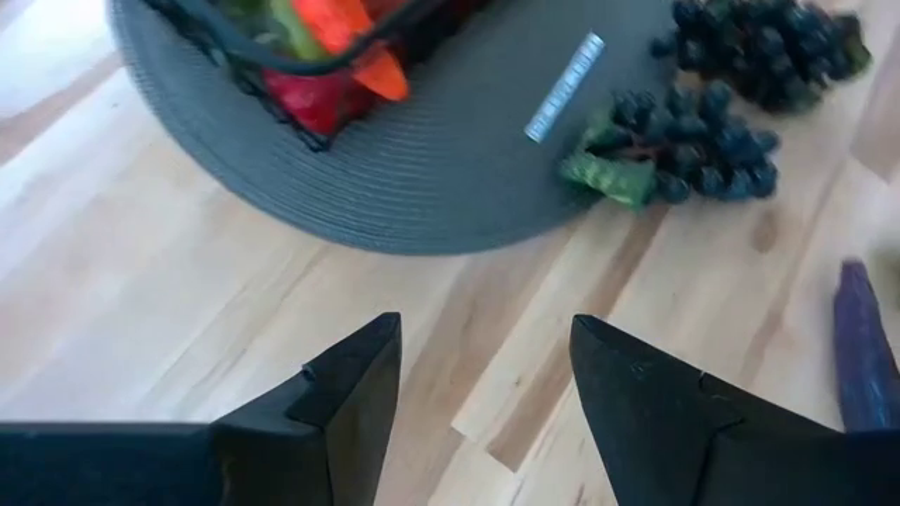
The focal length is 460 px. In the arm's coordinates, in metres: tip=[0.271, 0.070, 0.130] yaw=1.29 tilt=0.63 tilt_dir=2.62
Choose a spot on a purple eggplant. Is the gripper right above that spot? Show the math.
Purple eggplant: at (864, 357)
Going straight down, the gripper lands at: (427, 359)
Error right in the picture ≈ 0.260 m
Error up in the picture ≈ 0.001 m
Picture right, in the arm's axes = (cos(yaw), sin(yaw)) = (cos(1.29), sin(1.29)) = (0.277, 0.961)
Picture up, in the arm's axes = (-sin(yaw), cos(yaw)) = (-0.961, 0.277)
Move = error right · picture right + error up · picture up = 0.260 · (0.277, 0.961) + 0.001 · (-0.961, 0.277) = (0.071, 0.250) m
New position = tip + move = (0.271, 0.070) + (0.071, 0.250) = (0.342, 0.320) m
Length of the move = √(0.071² + 0.250²) = 0.260 m
Lined up (within 0.02 m)? 0.260 ≥ 0.02, so no
